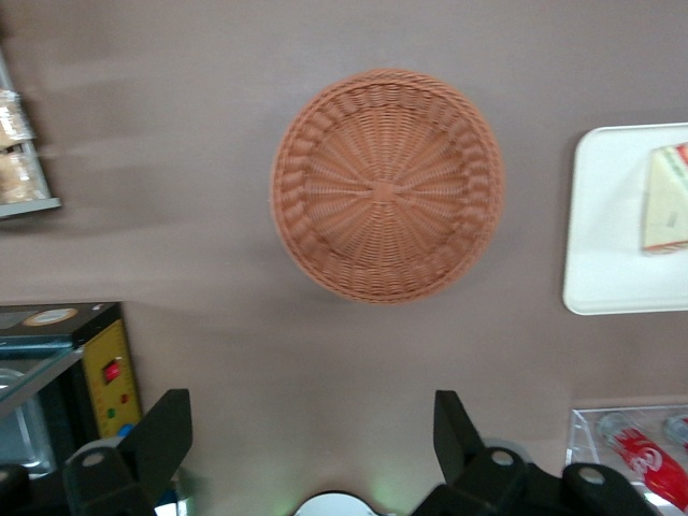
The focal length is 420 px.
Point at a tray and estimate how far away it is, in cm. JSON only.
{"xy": [610, 278], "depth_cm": 60.6}
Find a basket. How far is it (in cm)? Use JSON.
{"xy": [388, 180], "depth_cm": 56.1}
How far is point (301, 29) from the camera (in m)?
0.528
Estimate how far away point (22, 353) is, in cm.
51.1
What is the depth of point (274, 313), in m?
0.631
